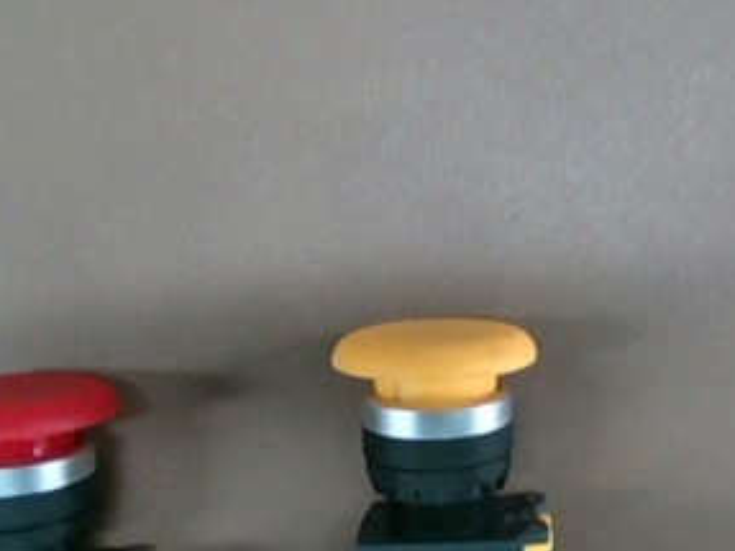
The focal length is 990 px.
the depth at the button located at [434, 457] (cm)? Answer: 19.1 centimeters
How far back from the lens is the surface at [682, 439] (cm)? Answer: 20.7 centimeters
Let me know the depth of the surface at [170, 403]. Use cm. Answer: 22.1 centimeters
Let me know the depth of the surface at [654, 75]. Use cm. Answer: 20.4 centimeters
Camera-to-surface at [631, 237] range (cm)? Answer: 20.6 centimeters
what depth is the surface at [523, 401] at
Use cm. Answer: 21.1 centimeters
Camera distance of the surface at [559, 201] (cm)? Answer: 20.8 centimeters
